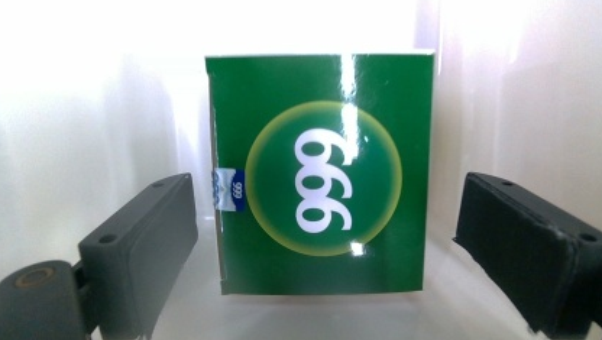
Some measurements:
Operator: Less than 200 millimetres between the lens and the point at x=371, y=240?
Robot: yes
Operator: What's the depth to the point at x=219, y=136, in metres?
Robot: 0.105 metres
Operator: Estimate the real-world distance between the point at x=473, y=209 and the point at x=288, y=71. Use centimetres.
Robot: 6.9 centimetres
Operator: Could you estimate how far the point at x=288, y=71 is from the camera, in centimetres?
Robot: 10.1 centimetres
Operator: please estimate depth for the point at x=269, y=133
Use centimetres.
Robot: 10.5 centimetres
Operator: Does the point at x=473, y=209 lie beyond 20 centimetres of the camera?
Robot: no
